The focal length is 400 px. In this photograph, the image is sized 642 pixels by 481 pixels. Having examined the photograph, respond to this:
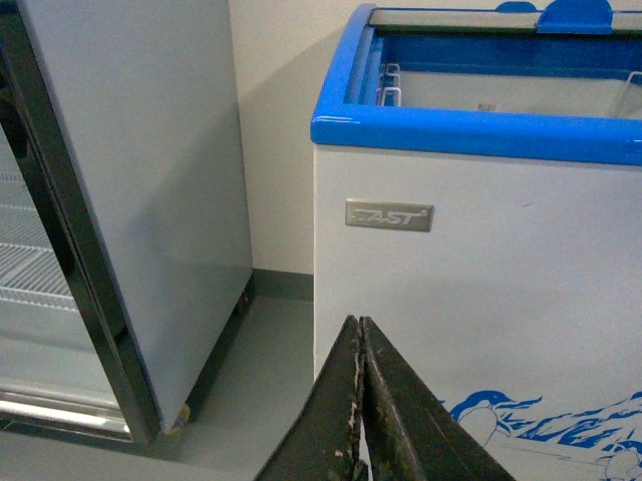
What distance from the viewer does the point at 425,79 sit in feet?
2.491

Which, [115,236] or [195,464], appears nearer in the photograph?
[115,236]

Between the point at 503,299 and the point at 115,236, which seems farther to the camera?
the point at 115,236

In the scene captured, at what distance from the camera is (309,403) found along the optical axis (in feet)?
0.226

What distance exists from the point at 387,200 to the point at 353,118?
7.3cm

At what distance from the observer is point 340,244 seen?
363 millimetres

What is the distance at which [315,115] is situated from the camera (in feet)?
1.024

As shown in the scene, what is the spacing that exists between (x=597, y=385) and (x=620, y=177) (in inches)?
9.28

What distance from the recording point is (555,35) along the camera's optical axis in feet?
1.631

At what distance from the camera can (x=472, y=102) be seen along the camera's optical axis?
77.4 centimetres

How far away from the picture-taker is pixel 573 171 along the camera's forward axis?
0.297m

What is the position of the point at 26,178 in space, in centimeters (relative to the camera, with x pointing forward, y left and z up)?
(45.6, 33.8, 7.8)

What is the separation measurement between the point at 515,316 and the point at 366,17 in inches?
16.40

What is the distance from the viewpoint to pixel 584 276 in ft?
1.125

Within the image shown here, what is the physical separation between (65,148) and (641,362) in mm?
659

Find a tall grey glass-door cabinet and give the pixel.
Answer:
(129,201)

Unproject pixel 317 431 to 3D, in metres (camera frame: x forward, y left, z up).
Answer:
(0.063, 0.001, -0.029)

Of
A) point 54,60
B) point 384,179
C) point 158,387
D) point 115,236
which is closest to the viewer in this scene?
point 384,179
